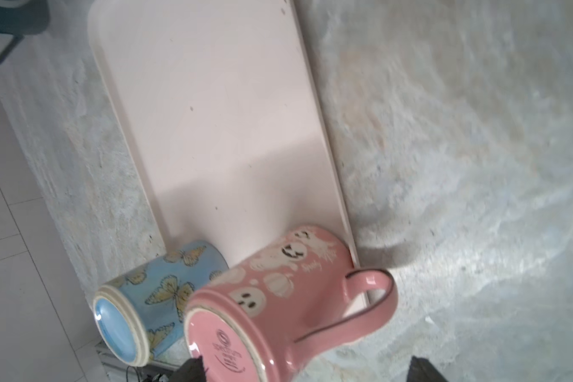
Input: If you rotated the image a half turn, which side of the blue butterfly mug at column 139, row 304 would the pink ghost-printed mug at column 264, row 318 be on, left or right?
Output: Left
Input: Does reaching the blue butterfly mug at column 139, row 304 with the camera take a longer move than reaching the pink ghost-printed mug at column 264, row 318?
Output: Yes
Input: If this were one lens of a stereo pair, which would show the larger disparity between left and right images: the blue butterfly mug at column 139, row 304 or the pink ghost-printed mug at column 264, row 318?
Output: The pink ghost-printed mug
Input: If this photo were rotated 180 degrees, would the pink ghost-printed mug at column 264, row 318 end up to the right or left of the blue butterfly mug at column 139, row 304?
Output: Left
